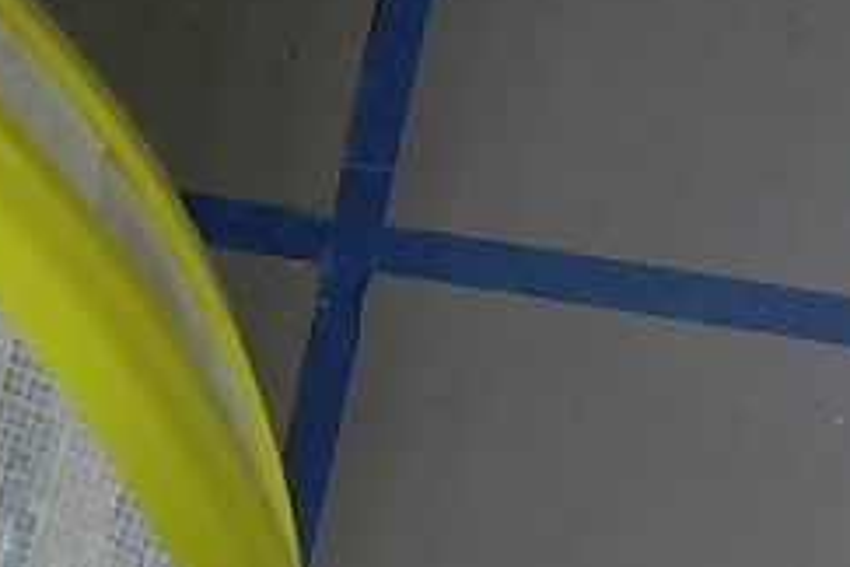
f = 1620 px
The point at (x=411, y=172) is 0.0 centimeters above the work surface.
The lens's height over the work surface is 29.3 centimeters.
